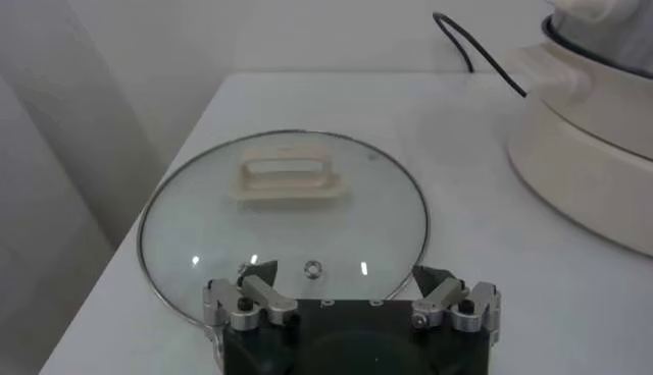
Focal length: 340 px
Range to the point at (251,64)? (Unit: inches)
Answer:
24.2 in
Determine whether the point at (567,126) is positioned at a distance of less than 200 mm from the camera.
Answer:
no
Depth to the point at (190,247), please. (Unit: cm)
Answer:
29.9 cm
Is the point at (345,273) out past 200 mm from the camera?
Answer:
yes
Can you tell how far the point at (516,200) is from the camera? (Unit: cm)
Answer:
35.9 cm
